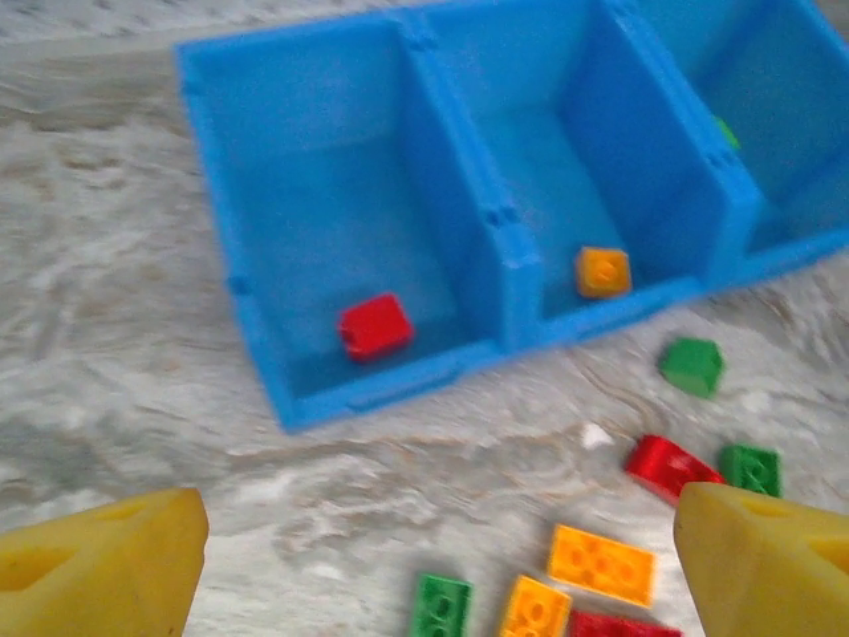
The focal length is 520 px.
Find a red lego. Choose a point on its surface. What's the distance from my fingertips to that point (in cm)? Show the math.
Where the fingertips would meet: at (438, 515), depth ≈ 9.3 cm
Red lego: at (376, 328), depth ≈ 34.6 cm
Forward = object depth - fingertip depth = 34.6 - 9.3 = 25.3 cm
Right of the fingertips ≈ -3.8 cm
Down from the fingertips ≈ -2.9 cm
Distance = sqrt(forward^2 + right^2 + down^2) = sqrt(25.3^2 + (-3.8)^2 + (-2.9)^2) = 25.7 cm
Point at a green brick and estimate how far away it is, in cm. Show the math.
Location: (691, 365)
Edges: (683, 391), (701, 340)
Size in pixels = sqrt((701 - 683)^2 + (391 - 340)^2) = 54 px
Physical size ≈ 4.0 cm
Depth = focal length * physical size / size in pixels = 520 * 4.0 / 54 = 38.5 cm
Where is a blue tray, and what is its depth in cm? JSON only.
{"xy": [431, 155], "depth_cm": 35.3}
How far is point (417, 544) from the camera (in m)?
0.33
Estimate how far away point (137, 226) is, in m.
0.39
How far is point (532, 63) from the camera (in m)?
0.42
